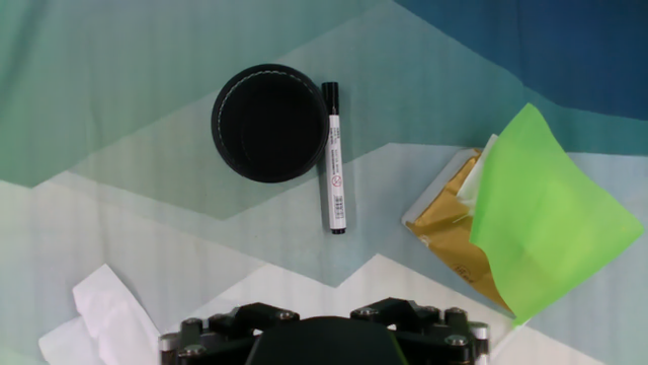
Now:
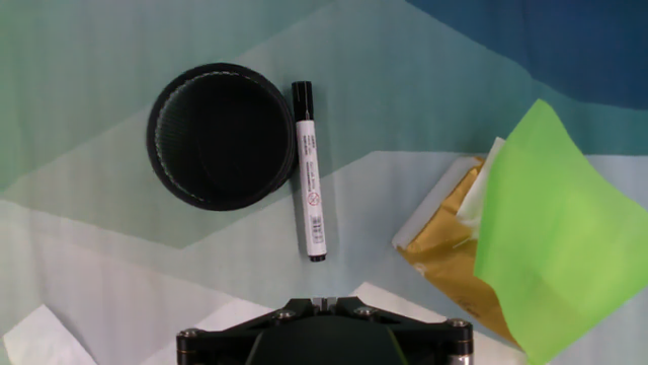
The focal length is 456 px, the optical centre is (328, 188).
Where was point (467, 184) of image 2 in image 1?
[466, 170]
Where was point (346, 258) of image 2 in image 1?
[362, 232]
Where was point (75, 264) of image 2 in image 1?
[134, 229]
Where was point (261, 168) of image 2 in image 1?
[293, 154]
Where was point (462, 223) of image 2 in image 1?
[461, 202]
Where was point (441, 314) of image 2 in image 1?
[440, 283]
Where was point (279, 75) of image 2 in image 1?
[315, 75]
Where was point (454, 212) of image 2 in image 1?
[454, 193]
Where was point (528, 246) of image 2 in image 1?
[514, 222]
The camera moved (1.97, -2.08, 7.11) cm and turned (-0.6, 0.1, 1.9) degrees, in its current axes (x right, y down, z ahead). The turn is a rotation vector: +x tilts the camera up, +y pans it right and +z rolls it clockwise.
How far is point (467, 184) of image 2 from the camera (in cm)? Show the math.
Same point in image 1: (466, 170)
Lens distortion: small
With the camera's turn undone = (466, 170) rotated by (0.6, -0.1, -1.9) degrees = (464, 161)
Disparity in y = 161 - 184 = -23 px
Pixels from centre = 161 - 188 = -27 px
Depth = (focal length * move down - pixels from centre * move ahead) / disparity = (456 * (-2.08) - (-27) * 7.11) / (-23) = (-948.48 - (-191.97)) / (-23) = -756.51 / (-23) = 32.9 cm
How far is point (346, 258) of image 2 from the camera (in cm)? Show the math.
Same point in image 1: (362, 232)
Lens distortion: small
With the camera's turn undone = (362, 232) rotated by (0.6, -0.1, -1.9) degrees = (363, 226)
Disparity in y = 226 - 258 = -32 px
Pixels from centre = 226 - 188 = 38 px
Depth = (focal length * move down - pixels from centre * move ahead) / disparity = (456 * (-2.08) - 38 * 7.11) / (-32) = (-948.48 - 270.18) / (-32) = -1218.66 / (-32) = 38.1 cm
